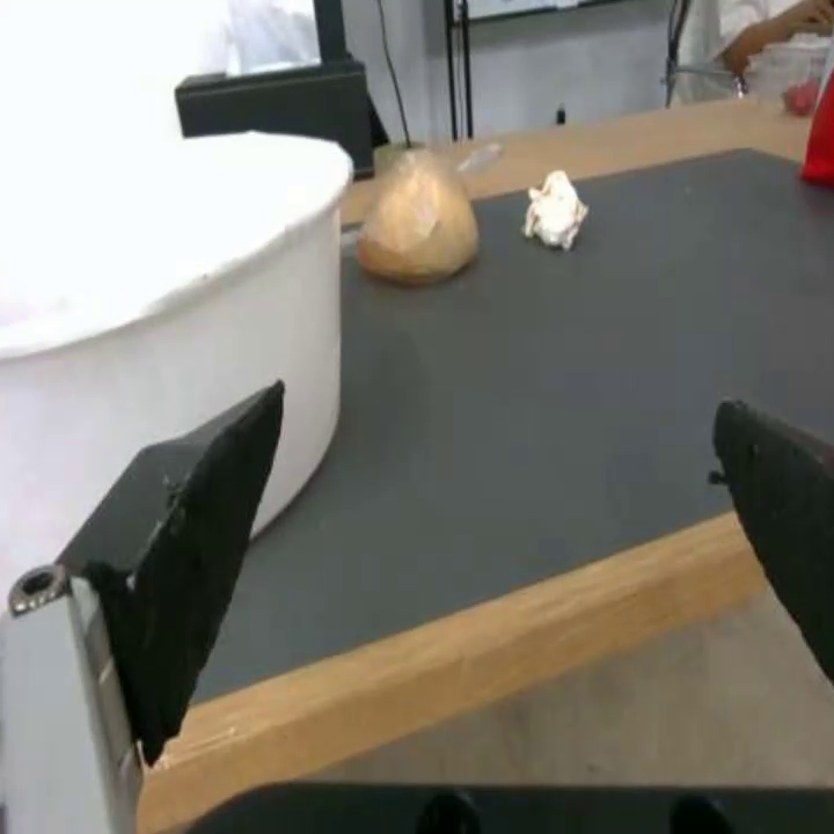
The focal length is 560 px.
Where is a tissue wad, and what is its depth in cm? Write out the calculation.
Pixel: (417, 239)
Opposite edges: (376, 200), (476, 252)
Size in pixels = √((476 - 376)² + (252 - 200)²) = 113 px
Physical size ≈ 7.7 cm
Distance = focal length · physical size / size in pixels = 560 · 7.7 / 113 = 38.2 cm
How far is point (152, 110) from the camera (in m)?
0.691
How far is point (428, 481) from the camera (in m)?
0.245
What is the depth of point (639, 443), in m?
0.253
